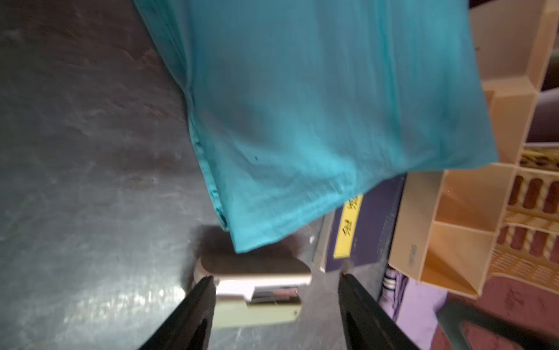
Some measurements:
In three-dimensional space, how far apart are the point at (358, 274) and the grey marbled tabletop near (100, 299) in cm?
Estimated: 27.4 centimeters.
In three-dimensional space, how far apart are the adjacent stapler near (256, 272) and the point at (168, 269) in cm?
Estimated: 6.2 centimeters.
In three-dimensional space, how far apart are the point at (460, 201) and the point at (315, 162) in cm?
Estimated: 25.2 centimeters.
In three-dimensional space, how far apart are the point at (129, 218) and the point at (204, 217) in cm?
Estimated: 4.5 centimeters.
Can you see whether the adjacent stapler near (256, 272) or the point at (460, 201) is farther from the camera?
That would be the point at (460, 201).
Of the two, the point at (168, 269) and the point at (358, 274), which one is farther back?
Probably the point at (358, 274).
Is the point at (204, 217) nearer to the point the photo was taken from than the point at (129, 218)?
no
